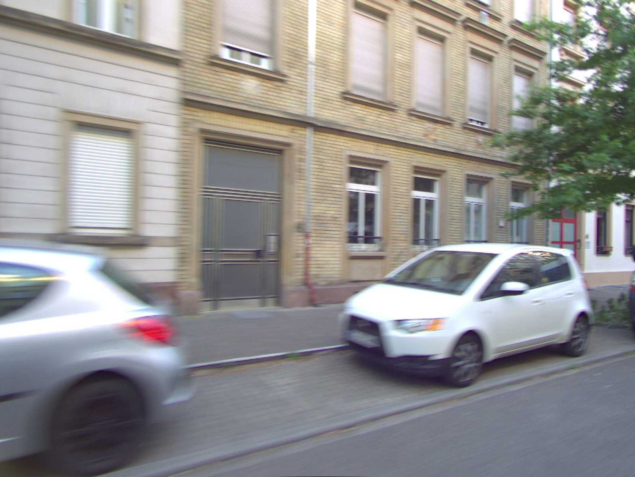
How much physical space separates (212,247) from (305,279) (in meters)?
2.10

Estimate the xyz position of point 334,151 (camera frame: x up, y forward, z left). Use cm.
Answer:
(195, 913, -40)

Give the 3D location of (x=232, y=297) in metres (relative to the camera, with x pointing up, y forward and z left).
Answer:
(-1.17, 8.15, 1.76)

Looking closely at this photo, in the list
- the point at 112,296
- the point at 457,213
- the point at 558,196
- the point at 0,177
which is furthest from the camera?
the point at 457,213

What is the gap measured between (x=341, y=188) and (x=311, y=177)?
32.5 inches

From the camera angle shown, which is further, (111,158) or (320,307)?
(320,307)

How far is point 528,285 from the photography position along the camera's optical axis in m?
4.97

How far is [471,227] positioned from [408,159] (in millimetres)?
3695

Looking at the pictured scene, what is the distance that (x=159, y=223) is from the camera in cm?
731

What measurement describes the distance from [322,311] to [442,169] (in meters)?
5.50

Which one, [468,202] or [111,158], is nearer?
[111,158]

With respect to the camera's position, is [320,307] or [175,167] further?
[320,307]

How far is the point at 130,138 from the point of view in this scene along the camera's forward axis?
7062 mm

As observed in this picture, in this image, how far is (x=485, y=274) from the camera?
15.1ft

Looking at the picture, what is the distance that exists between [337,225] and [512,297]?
4956 mm

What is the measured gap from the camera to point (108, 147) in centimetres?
701

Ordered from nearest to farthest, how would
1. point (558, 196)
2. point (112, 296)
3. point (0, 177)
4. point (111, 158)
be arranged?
point (112, 296) → point (0, 177) → point (111, 158) → point (558, 196)

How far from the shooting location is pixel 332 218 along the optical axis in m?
9.14

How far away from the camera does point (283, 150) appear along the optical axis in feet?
28.0

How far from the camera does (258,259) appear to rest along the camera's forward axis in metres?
8.40

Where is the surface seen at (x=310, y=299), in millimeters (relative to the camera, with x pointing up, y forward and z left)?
(-1302, 8642, 159)

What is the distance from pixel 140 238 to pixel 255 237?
231 centimetres

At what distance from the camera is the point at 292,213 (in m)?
8.51
